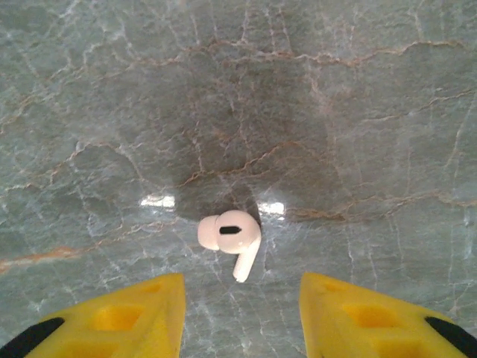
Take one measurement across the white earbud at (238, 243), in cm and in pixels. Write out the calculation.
Real size ≈ 2.3 cm
Opposite edges: (212, 216), (254, 259)
Size in the image = sqrt((254 - 212)^2 + (259 - 216)^2) = 60 px
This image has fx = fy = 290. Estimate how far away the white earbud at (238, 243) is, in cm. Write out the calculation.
Distance from the camera = focal length * real size / size in the image = 290 * 2.3 / 60 = 11.1 cm
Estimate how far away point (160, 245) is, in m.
0.12
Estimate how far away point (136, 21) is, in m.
0.09
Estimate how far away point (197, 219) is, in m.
0.11
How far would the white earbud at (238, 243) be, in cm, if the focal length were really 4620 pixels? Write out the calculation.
Distance from the camera = focal length * real size / size in the image = 4620 * 2.3 / 60 = 177.1 cm
